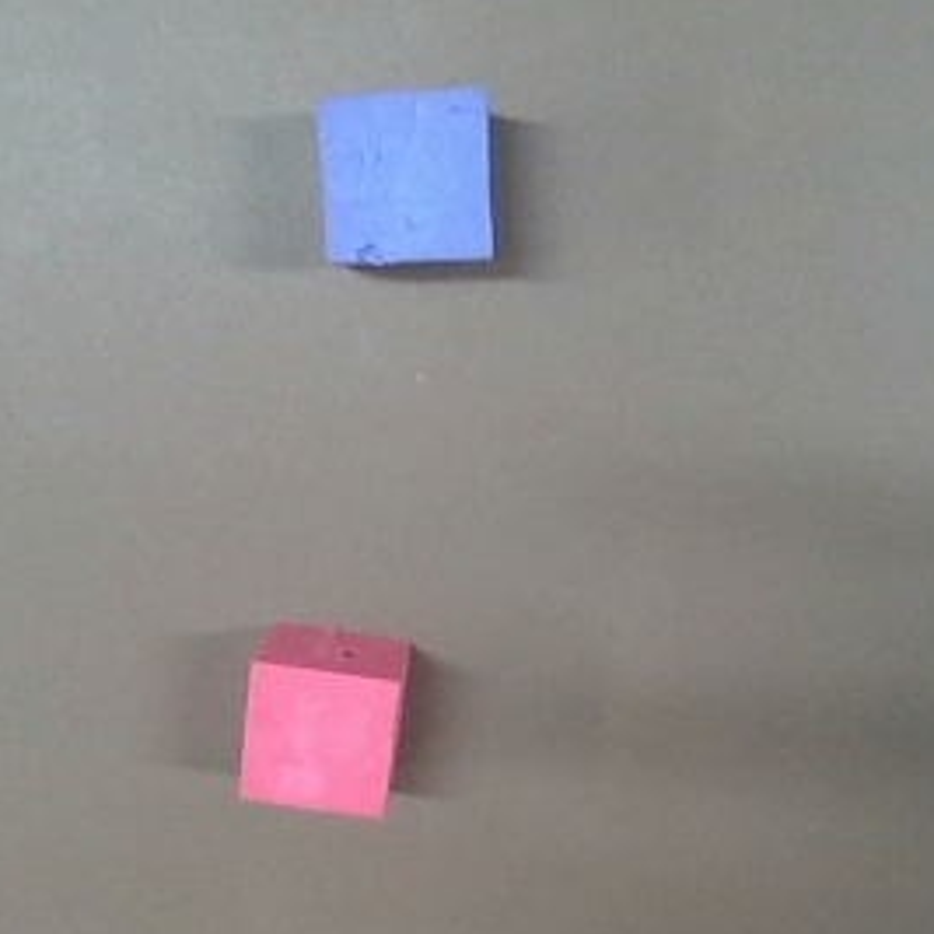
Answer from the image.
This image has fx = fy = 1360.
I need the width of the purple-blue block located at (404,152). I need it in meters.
0.060 meters

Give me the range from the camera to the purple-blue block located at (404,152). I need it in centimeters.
48.8 centimeters

